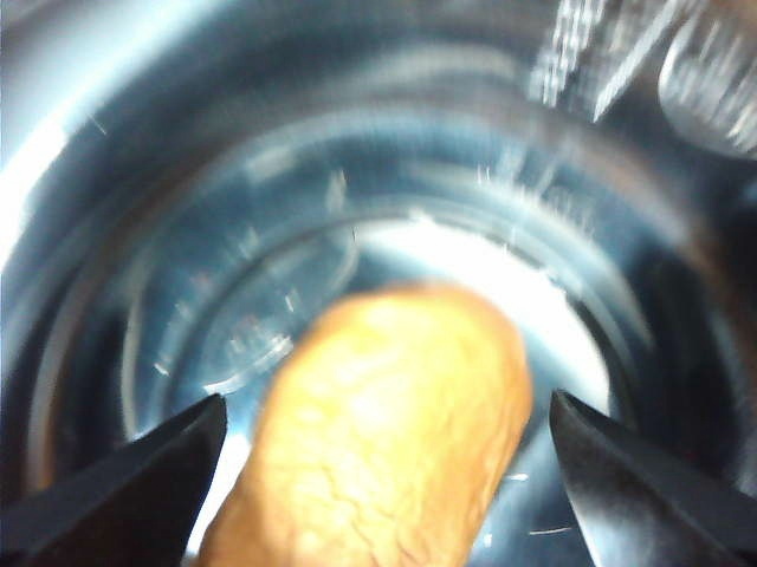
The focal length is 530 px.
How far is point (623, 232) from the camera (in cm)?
13.6
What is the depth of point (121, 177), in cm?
12.7
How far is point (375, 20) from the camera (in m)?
0.112
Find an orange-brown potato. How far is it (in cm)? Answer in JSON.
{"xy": [390, 438], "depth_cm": 8.7}
